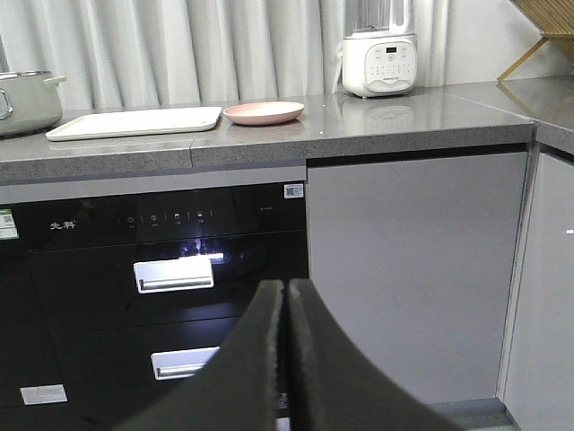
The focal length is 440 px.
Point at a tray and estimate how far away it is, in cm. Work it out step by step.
Position in the image: (152, 121)
Edges: (56, 128), (218, 117)
Size in the image = √((218 - 56)² + (128 - 117)²) = 162 px
True size ≈ 38.2 cm
Distance from the camera = focal length · true size / size in the image = 440 · 38.2 / 162 = 103.8 cm
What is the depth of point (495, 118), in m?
0.946
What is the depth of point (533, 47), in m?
1.439
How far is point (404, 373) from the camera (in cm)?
112.8
